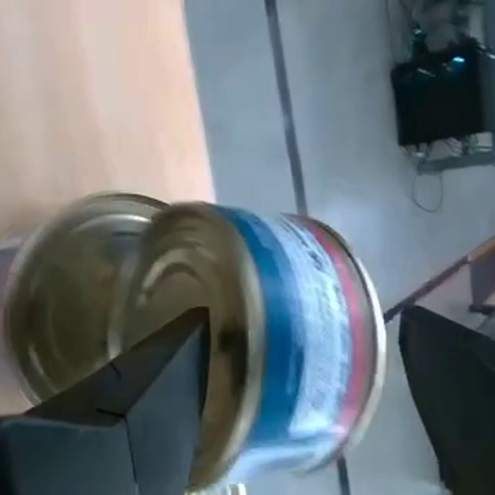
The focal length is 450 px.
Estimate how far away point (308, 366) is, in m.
0.108
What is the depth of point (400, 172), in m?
2.617
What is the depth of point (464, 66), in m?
2.303
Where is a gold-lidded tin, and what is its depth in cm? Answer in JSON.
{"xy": [55, 275], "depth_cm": 14.7}
